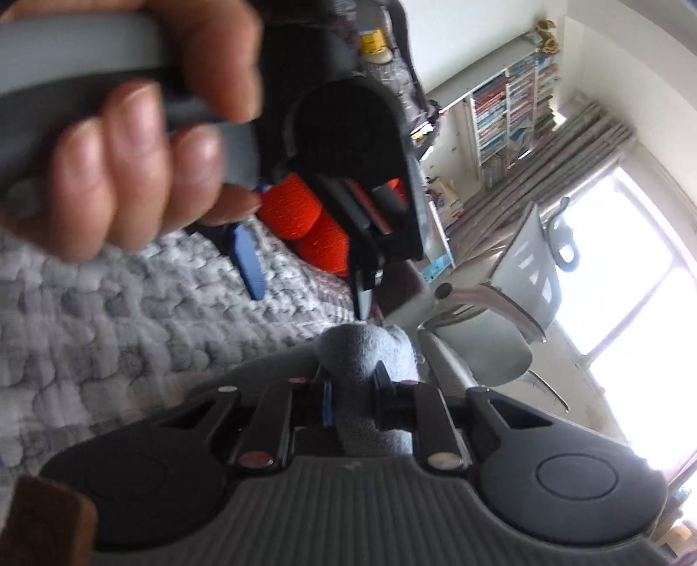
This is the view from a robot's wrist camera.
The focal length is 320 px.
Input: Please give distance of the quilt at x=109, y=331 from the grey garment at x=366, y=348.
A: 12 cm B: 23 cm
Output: A
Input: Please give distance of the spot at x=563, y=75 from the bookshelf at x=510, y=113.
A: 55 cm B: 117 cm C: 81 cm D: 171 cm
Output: C
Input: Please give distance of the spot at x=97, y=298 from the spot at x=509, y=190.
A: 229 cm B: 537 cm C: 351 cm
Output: A
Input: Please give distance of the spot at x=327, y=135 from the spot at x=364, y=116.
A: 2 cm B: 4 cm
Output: A
